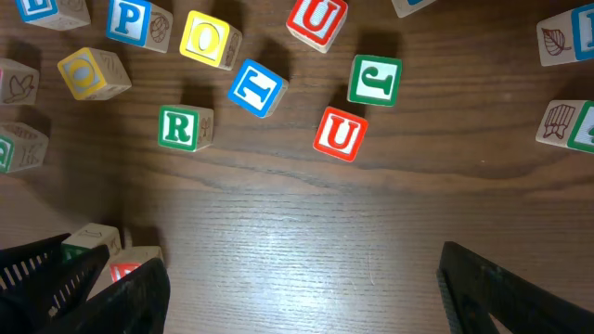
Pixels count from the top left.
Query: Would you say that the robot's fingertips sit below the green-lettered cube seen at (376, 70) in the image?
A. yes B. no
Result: A
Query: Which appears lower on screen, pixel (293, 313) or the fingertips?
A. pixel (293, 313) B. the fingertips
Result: A
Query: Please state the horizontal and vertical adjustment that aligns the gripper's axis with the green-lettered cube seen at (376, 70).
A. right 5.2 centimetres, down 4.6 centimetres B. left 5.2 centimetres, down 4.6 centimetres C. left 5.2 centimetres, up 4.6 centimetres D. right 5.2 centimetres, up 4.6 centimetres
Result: D
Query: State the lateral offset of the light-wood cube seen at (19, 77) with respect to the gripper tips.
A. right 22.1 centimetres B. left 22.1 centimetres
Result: B
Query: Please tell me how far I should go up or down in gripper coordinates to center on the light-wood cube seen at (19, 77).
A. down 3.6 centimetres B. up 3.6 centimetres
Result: B
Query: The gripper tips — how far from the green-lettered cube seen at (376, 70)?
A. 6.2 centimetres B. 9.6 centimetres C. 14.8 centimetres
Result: C
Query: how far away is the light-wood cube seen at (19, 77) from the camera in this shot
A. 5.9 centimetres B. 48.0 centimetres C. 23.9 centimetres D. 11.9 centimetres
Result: C
